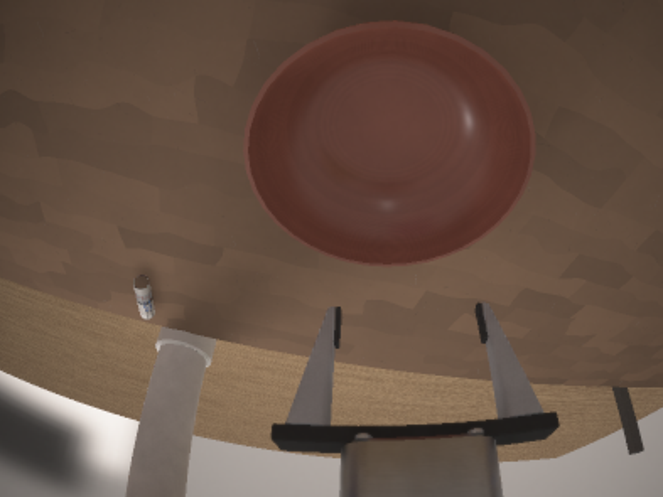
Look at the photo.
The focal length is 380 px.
(1) What's the z-distance of point (555, 123) from the camera? Reply in plain English.
Solution: 9.5 in.
(2) Camera distance of the battery @ (144, 297)? Reply in plain English.
Solution: Estimated at 16.5 in.
(3) How far back from the lens is the bowl @ (388, 144)? Reply in plain English.
Solution: Looks like 10.6 in.
(4) From where this photo was taken, how far away is point (447, 4)? Reply in plain English.
Solution: 7.6 in, roughly.
(5) which one is more distant point (363, 336) or point (370, 213)
Reply in plain English.
Solution: That would be point (363, 336).
